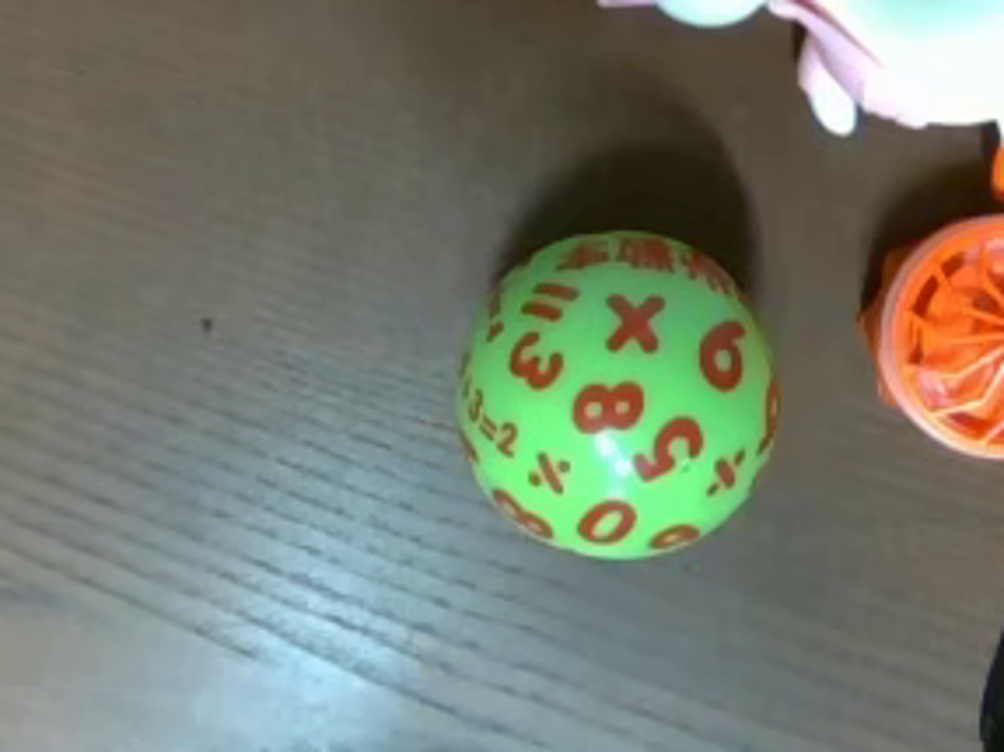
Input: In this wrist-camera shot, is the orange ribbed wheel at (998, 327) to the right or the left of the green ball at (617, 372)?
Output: Right.
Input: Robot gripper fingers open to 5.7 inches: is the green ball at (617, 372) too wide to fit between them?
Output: No.
